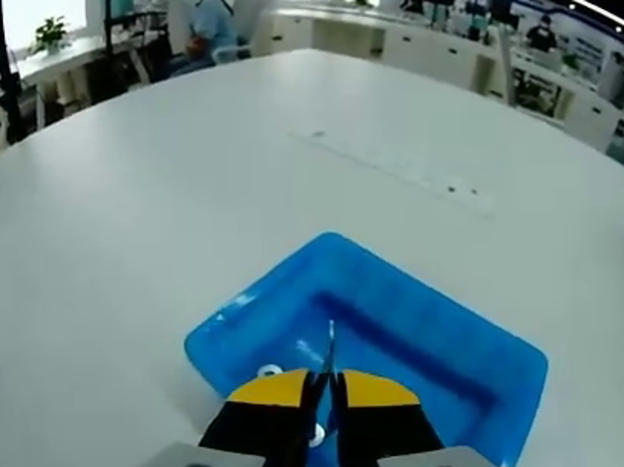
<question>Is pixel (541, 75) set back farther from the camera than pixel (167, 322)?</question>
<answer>Yes</answer>
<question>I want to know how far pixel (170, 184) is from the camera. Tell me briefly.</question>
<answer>33.8 cm or so.</answer>
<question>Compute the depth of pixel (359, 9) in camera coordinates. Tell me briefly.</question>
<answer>Roughly 393.6 cm.</answer>
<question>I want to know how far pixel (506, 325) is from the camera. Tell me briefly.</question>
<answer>Looks like 22.1 cm.</answer>
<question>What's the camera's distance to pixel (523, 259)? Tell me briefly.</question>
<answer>Roughly 27.7 cm from the viewpoint.</answer>
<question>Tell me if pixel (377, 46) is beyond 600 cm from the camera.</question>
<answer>No</answer>
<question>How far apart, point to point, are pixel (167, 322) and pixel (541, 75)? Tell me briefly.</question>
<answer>Around 270.4 cm.</answer>
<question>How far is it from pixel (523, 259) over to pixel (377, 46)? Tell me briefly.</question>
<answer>Roughly 374.9 cm.</answer>
